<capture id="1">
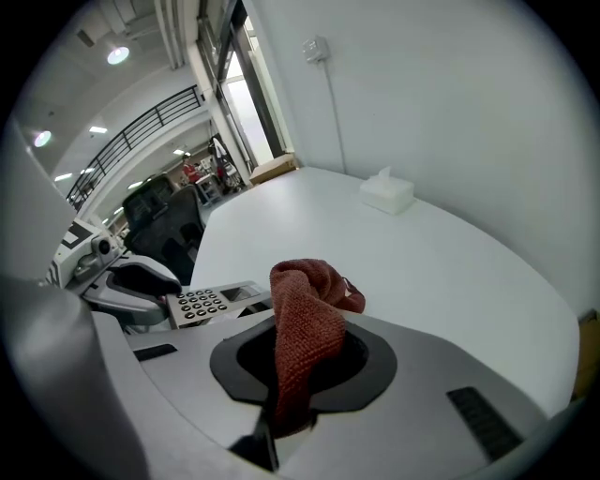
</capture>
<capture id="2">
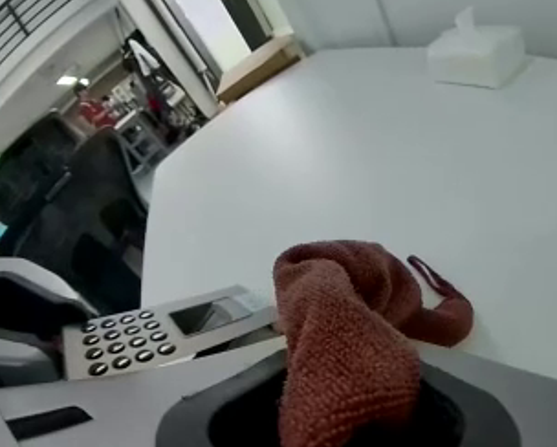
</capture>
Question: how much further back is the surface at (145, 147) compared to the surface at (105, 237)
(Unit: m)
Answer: 2.99

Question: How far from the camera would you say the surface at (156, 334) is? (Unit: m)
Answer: 0.15

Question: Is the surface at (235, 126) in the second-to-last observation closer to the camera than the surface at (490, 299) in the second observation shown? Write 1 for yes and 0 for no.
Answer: 0

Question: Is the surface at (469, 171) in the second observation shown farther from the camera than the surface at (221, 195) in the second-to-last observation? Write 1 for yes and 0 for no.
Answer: 0

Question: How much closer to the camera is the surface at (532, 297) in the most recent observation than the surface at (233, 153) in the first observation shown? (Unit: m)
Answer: 3.07

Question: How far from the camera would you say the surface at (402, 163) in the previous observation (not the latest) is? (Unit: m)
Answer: 0.34

